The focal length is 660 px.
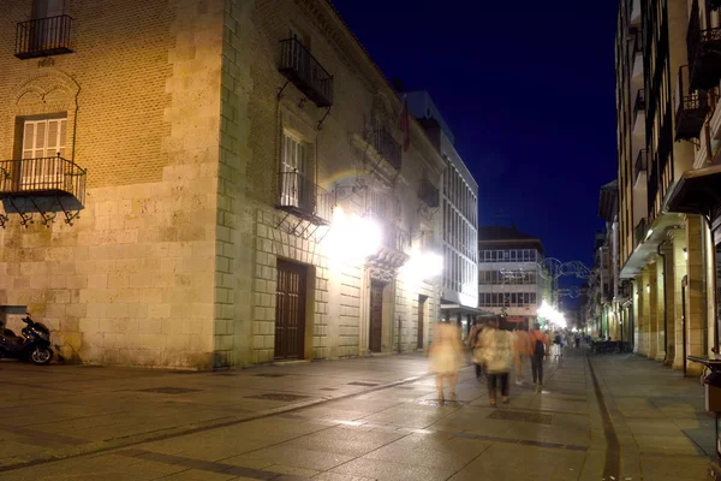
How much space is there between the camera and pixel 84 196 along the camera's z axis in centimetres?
1820

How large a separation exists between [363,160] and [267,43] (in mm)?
9376

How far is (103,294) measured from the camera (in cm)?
1759

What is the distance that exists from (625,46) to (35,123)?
107ft

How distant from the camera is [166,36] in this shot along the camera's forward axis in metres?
17.8

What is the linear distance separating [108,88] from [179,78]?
2305 mm

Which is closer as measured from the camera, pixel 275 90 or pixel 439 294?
pixel 275 90

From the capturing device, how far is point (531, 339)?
1733 centimetres

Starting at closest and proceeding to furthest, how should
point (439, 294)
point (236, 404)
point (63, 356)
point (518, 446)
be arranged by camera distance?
point (518, 446)
point (236, 404)
point (63, 356)
point (439, 294)

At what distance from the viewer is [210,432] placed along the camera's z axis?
797 cm

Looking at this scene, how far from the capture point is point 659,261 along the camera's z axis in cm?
2767

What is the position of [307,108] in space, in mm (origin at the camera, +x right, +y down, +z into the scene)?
(-1820, -4479, 22453)

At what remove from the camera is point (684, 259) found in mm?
22375

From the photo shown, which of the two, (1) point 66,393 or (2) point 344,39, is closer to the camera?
(1) point 66,393

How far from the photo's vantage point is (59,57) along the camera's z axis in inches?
750

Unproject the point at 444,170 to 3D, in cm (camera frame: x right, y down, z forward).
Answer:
(567, -477, 4475)

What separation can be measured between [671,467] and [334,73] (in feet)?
67.9

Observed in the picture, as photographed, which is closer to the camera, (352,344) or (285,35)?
(285,35)

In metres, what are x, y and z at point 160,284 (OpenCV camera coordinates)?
(-5.15, 1.13, 16.98)

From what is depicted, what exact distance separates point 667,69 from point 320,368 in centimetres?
1475

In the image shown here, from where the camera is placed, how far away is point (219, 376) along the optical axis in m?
15.0

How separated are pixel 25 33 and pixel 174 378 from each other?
1199cm

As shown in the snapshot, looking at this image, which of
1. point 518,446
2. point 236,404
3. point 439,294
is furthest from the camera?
point 439,294
